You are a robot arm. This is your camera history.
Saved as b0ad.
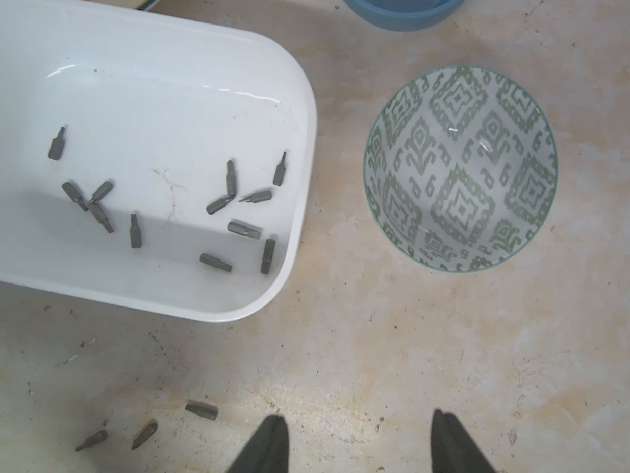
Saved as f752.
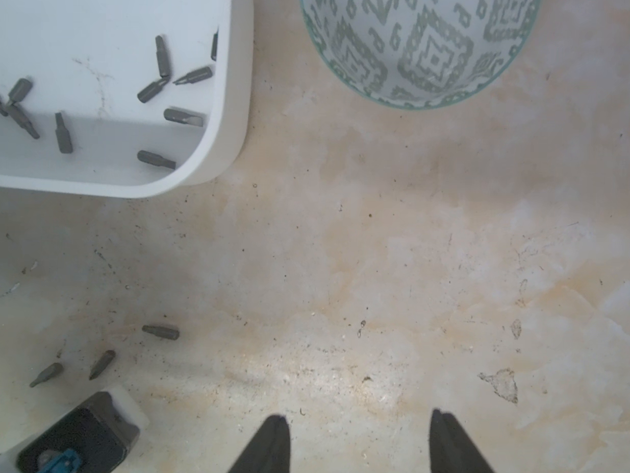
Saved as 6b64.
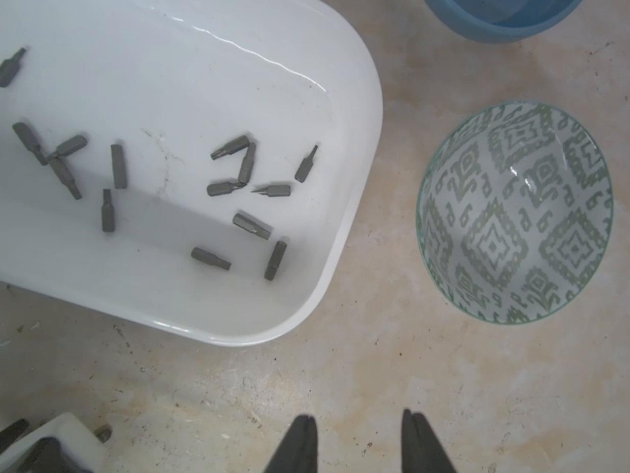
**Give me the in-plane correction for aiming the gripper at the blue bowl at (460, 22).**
2.0 inches right and 3.7 inches up in the end effector's frame.

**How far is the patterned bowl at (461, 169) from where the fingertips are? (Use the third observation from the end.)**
The fingertips are 7.7 inches from the patterned bowl at (461, 169).

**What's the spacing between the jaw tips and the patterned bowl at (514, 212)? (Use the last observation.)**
It's 7.3 inches.

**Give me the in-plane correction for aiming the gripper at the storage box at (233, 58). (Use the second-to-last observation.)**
Adjust 2.9 inches left and 3.0 inches up.

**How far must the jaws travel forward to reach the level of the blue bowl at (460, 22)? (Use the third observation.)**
Close to 6.4 inches.

